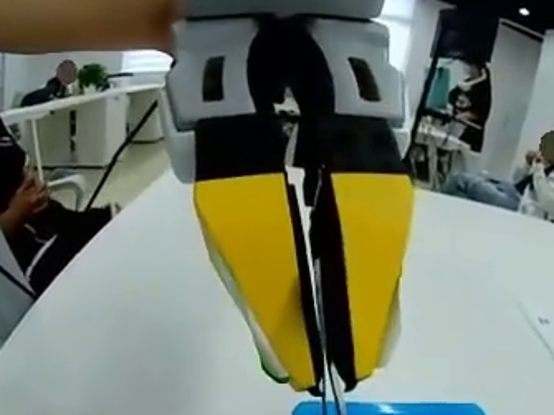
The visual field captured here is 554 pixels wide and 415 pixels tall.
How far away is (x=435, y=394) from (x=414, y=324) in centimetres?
9.2

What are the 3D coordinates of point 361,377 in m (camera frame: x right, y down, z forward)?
(0.016, 0.034, 0.063)

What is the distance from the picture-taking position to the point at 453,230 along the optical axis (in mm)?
572

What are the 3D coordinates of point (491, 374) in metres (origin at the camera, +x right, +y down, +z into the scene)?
(0.197, 0.149, 0.251)

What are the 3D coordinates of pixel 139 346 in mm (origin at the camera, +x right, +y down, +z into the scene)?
(-120, 108, 262)

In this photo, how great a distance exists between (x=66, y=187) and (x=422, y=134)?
1.962 m

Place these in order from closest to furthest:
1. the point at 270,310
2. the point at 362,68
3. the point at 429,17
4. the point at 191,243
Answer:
the point at 270,310 < the point at 362,68 < the point at 191,243 < the point at 429,17

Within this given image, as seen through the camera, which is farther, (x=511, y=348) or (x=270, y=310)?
(x=511, y=348)

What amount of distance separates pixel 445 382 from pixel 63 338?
0.342m

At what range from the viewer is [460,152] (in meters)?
2.231

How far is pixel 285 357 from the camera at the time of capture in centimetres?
6.4

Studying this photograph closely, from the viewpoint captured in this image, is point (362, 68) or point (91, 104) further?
point (91, 104)

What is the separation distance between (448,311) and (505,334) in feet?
0.239

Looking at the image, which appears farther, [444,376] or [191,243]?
[191,243]

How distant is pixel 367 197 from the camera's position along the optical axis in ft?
0.259

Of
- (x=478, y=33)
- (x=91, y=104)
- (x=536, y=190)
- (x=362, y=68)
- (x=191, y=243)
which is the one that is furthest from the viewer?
(x=91, y=104)

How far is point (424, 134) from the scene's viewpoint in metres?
2.085

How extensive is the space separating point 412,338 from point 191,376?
0.679 ft

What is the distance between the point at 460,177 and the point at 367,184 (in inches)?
92.53

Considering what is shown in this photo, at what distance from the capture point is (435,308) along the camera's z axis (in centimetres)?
34.6

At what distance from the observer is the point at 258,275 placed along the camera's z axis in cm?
7.0

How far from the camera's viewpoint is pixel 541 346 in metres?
0.288

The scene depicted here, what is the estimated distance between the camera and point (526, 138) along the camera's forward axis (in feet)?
11.639
